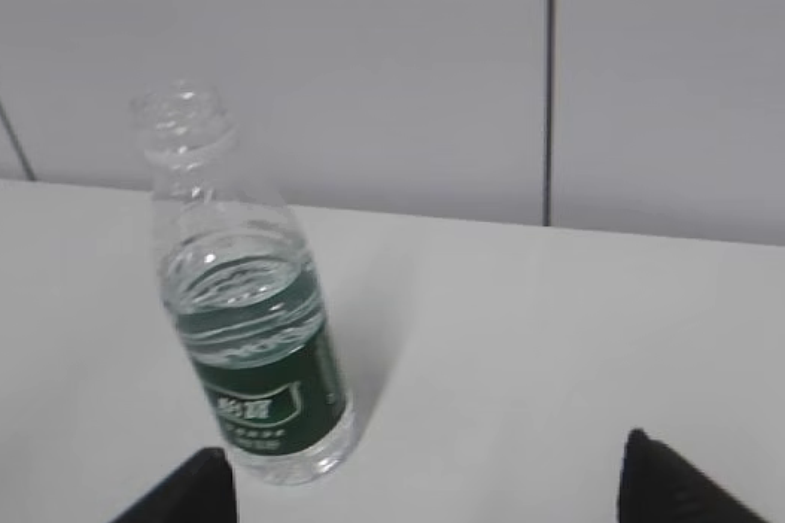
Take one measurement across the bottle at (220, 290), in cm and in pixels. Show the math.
Real size ~ 5.6 cm
Endpoints: (168, 311), (312, 255)
Apparent size = sqrt((312 - 168)**2 + (311 - 255)**2) = 155 px
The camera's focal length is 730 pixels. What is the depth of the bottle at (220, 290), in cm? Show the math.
Depth = focal length * real size / apparent size = 730 * 5.6 / 155 = 26.4 cm
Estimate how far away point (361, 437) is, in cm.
35.1
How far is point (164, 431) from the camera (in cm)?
36.4
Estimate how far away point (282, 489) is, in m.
0.331
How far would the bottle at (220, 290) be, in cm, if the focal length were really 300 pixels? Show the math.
Depth = focal length * real size / apparent size = 300 * 5.6 / 155 = 10.8 cm
